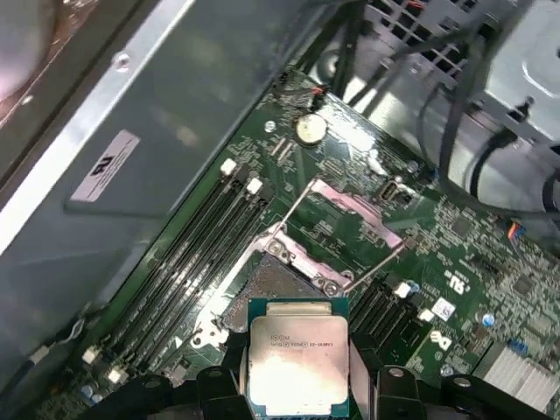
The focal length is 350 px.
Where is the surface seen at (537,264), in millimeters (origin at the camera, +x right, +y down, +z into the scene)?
(179, 34, 237)

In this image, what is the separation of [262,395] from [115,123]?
0.406 feet

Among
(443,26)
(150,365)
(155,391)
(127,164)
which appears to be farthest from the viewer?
(150,365)

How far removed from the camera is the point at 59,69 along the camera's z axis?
8.6 centimetres

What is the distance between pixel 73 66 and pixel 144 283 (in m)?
0.172

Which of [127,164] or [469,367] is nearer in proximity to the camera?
[127,164]

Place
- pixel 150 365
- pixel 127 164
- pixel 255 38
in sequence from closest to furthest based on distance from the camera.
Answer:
1. pixel 127 164
2. pixel 255 38
3. pixel 150 365

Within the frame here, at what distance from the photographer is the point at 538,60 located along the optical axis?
157 mm

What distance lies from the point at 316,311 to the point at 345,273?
3.35 inches

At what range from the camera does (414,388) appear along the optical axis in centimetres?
10.0

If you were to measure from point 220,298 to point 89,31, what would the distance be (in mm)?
180

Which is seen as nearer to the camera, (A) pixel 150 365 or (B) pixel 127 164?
(B) pixel 127 164

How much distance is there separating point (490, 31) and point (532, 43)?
0.124ft

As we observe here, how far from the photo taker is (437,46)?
8.86 inches

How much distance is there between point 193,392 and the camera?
105mm

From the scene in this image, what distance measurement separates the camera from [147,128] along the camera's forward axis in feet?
0.442

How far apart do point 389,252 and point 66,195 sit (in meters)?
0.194

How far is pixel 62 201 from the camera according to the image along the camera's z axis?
116 millimetres

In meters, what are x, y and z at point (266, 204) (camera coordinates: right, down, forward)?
(-0.008, -0.007, 0.230)

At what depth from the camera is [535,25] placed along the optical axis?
0.158 metres

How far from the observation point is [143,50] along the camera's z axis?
8.8 centimetres

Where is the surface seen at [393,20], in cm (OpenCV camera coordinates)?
(7.8, -13.3, 23.4)

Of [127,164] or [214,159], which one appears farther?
[214,159]
